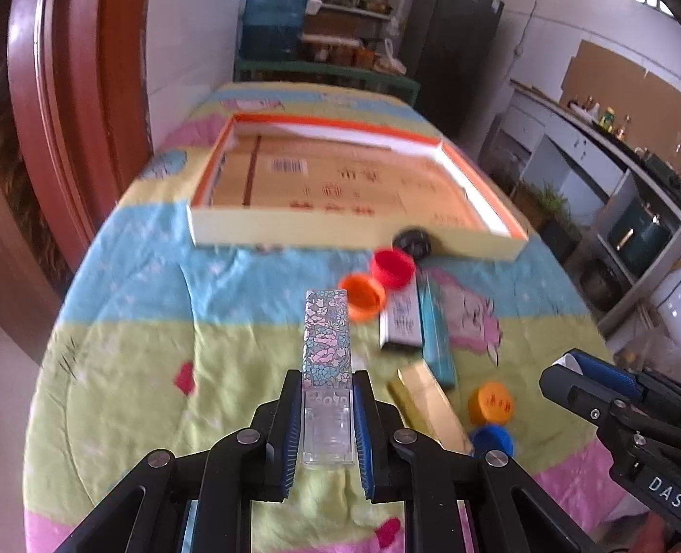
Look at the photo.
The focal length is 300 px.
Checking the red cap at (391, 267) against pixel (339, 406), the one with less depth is pixel (339, 406).
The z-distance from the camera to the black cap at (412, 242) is 22 cm.
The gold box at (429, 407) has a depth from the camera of 14 cm.
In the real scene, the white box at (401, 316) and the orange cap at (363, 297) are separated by 3 cm, point to point.
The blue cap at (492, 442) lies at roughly 14 cm from the camera.
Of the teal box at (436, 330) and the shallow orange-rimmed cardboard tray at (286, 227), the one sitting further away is the shallow orange-rimmed cardboard tray.
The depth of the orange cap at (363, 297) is 19 cm.
